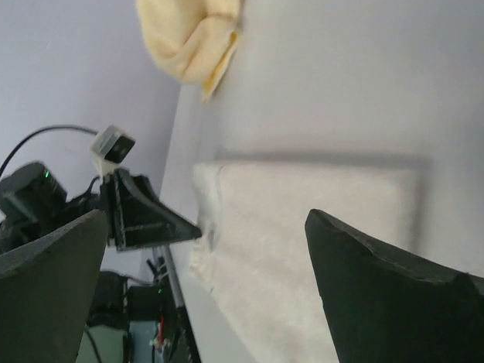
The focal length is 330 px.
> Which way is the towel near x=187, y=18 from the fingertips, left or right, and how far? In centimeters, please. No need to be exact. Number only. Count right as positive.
-3
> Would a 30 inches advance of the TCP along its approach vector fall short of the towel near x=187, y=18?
No
